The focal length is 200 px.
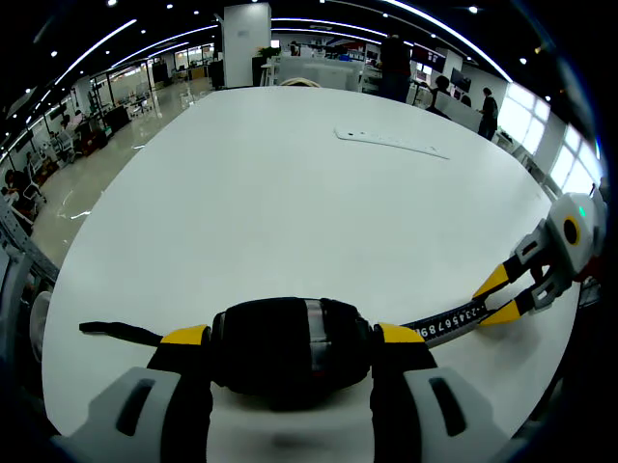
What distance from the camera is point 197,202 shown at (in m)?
0.228

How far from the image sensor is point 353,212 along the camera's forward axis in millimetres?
230

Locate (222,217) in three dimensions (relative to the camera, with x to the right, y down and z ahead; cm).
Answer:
(-8.5, -2.0, 21.5)

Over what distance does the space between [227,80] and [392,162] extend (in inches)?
205.23

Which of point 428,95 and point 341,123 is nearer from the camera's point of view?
point 341,123

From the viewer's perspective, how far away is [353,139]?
362 mm

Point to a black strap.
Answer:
(122, 331)

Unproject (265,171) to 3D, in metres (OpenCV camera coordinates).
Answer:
(-0.048, -0.090, 0.272)

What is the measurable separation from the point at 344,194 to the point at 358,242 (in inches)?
2.99

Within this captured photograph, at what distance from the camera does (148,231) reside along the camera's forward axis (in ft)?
0.644

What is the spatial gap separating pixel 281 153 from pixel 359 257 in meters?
0.209

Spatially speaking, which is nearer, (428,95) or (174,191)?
(174,191)

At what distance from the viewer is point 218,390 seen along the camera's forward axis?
0.360 feet

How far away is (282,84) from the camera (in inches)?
31.15

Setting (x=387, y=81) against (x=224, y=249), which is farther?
(x=387, y=81)

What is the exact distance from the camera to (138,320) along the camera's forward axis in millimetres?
132

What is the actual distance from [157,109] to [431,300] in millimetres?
4968

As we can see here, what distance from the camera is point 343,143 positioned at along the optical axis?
34.8cm
